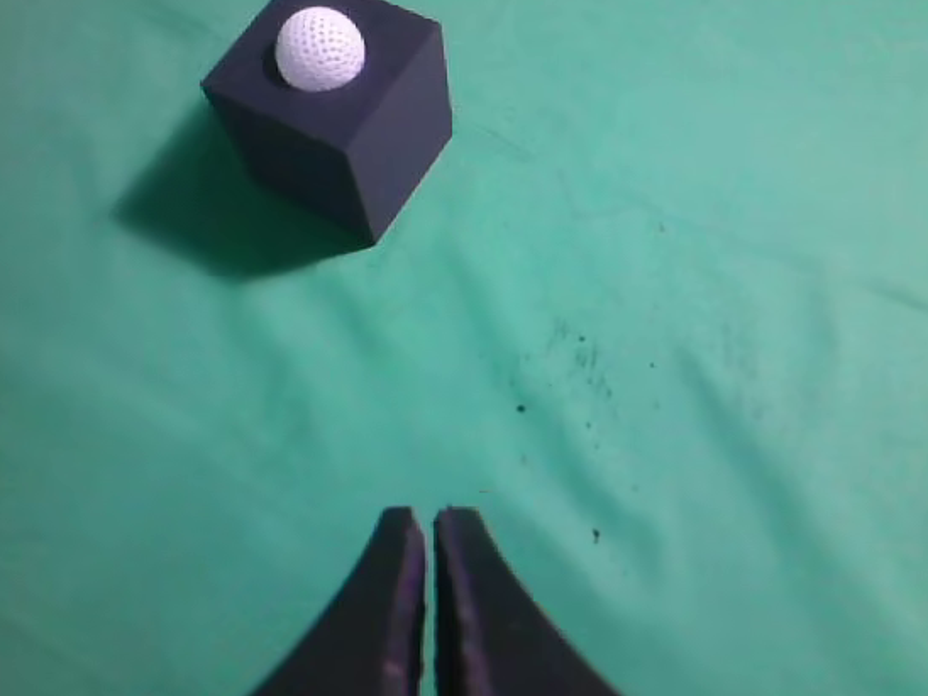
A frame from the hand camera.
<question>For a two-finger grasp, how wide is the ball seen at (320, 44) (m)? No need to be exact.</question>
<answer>About 0.04 metres across.</answer>
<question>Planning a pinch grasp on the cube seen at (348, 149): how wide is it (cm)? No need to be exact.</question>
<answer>Maybe 11 centimetres.</answer>
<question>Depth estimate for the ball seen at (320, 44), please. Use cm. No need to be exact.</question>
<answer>37 centimetres or so.</answer>
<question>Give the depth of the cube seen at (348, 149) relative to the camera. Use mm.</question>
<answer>359 millimetres or so.</answer>
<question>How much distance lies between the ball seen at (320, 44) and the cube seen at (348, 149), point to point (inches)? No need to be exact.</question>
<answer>About 2 inches, straight-line.</answer>
